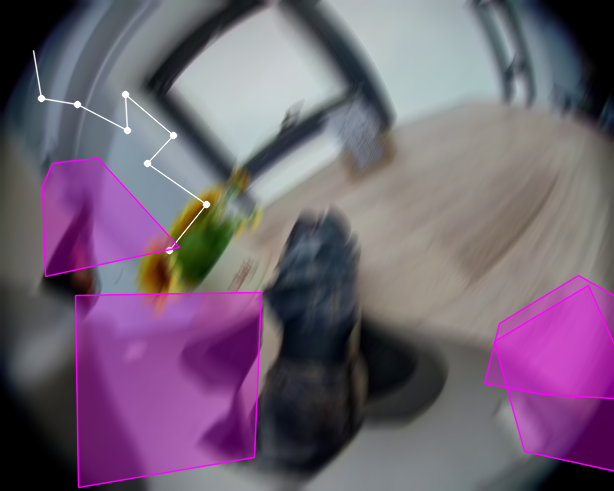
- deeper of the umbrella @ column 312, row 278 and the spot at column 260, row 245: The spot at column 260, row 245
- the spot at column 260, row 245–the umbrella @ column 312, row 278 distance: 0.268 metres
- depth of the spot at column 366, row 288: 0.125 metres
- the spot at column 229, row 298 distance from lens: 0.192 metres
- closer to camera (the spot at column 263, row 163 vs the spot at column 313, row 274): The spot at column 313, row 274
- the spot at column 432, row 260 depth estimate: 0.103 metres
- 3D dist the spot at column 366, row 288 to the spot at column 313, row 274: 0.065 metres
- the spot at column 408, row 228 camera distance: 0.138 metres
